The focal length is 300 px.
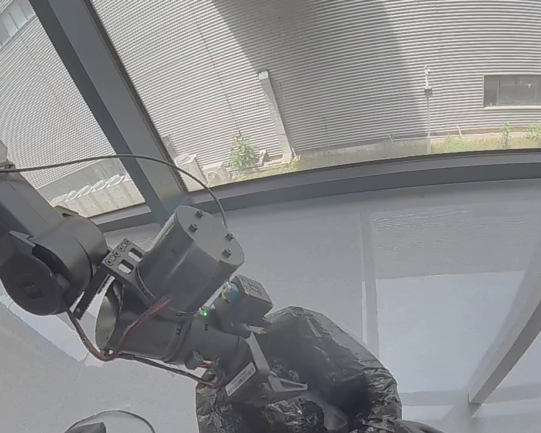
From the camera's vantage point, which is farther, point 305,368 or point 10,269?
point 305,368

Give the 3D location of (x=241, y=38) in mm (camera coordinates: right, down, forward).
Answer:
(-70, -481, 776)

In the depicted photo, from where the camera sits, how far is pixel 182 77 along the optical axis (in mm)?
856

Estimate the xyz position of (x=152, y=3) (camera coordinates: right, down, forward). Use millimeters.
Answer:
(-310, -607, 742)

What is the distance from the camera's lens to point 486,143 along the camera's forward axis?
802 mm

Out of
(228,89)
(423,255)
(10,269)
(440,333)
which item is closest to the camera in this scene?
(10,269)

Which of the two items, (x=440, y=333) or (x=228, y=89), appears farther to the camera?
(x=228, y=89)

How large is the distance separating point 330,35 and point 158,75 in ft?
1.638

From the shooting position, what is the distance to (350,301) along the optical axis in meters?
0.634

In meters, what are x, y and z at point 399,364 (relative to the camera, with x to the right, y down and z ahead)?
(0.248, 0.266, 0.502)

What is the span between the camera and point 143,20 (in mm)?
769

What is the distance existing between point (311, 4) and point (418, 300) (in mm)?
738

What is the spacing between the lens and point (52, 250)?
177 millimetres

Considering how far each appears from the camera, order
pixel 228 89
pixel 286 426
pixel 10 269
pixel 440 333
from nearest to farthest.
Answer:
pixel 10 269 → pixel 286 426 → pixel 440 333 → pixel 228 89

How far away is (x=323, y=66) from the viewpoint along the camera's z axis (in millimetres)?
787

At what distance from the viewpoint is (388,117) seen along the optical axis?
2.734ft

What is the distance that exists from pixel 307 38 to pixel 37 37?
2.766ft

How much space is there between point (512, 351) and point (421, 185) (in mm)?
629

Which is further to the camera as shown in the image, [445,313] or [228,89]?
[228,89]

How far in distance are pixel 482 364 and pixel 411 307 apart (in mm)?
183

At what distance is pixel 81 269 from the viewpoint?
0.634 ft

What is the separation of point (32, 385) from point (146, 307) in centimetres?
88.0

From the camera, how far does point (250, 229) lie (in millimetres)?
909
